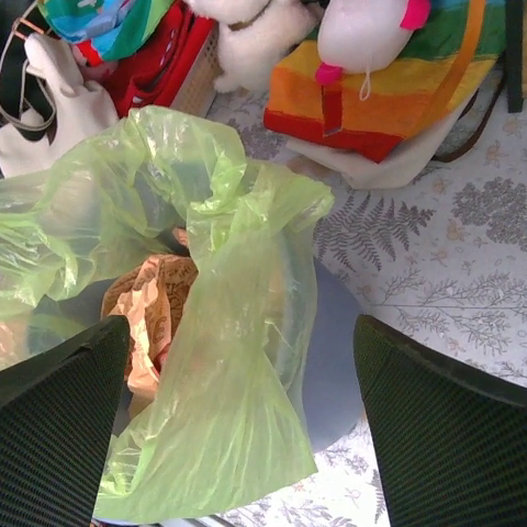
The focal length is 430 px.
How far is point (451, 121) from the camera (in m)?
0.464
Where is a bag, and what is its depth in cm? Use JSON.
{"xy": [449, 55], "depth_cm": 46.0}
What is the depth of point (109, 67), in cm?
64.2
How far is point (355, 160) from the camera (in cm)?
50.1
